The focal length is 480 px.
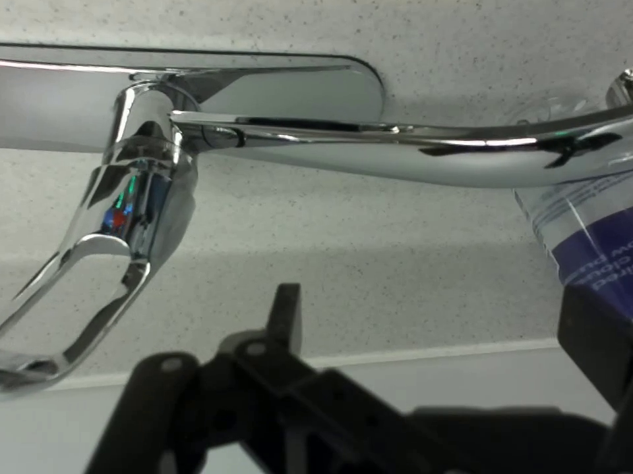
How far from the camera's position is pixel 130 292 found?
0.612ft

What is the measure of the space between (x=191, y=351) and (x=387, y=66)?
0.22 metres

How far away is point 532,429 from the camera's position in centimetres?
9.0

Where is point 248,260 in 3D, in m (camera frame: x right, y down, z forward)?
(-0.054, 0.019, 0.385)

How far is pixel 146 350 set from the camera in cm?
32.5

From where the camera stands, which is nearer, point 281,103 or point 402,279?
point 281,103

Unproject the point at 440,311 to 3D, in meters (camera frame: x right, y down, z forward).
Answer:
(0.094, 0.057, 0.366)

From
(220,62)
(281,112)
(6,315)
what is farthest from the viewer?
(281,112)

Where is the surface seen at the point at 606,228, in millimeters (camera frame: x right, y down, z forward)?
(161, -5, 263)

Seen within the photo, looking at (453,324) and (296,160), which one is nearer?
(296,160)

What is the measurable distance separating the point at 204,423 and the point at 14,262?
1.040ft

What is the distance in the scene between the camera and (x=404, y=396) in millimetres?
327

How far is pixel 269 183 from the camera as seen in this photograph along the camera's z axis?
339 mm

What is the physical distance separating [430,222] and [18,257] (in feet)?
1.03

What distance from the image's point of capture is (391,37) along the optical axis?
265 millimetres

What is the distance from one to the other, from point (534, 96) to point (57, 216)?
0.33 metres

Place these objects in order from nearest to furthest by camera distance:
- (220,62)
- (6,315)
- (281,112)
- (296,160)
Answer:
(6,315)
(296,160)
(220,62)
(281,112)

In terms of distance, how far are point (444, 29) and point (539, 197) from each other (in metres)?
0.12

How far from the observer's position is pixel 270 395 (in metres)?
0.10

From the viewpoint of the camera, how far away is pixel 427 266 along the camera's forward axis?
393 millimetres

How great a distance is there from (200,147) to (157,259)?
65 millimetres

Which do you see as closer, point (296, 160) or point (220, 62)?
point (296, 160)

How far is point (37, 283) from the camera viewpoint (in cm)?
18.1
